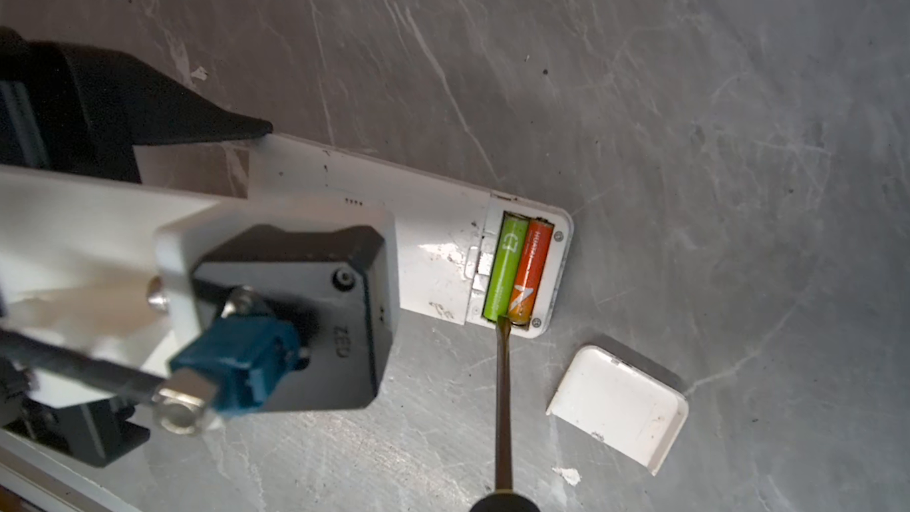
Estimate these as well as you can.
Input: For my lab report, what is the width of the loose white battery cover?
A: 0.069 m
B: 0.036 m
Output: B: 0.036 m
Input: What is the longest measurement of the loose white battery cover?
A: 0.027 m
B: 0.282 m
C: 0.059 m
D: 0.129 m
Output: C: 0.059 m
